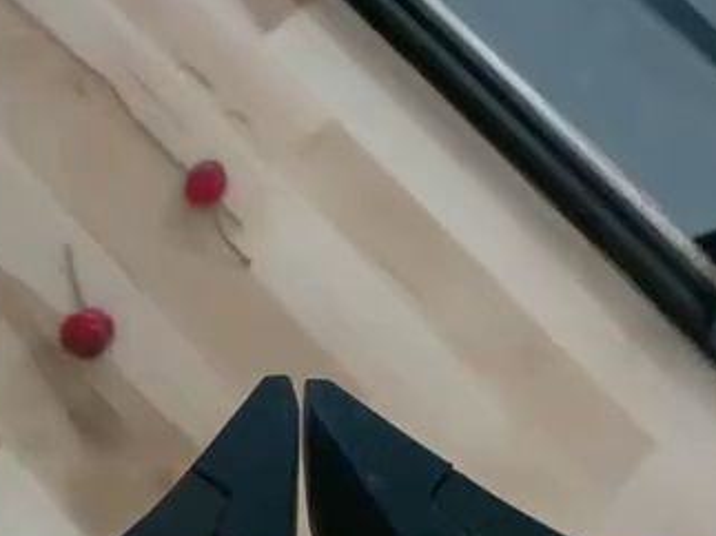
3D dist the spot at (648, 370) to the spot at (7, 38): 14.0 inches.
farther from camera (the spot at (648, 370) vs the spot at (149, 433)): The spot at (648, 370).
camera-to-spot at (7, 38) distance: 13.1 inches.
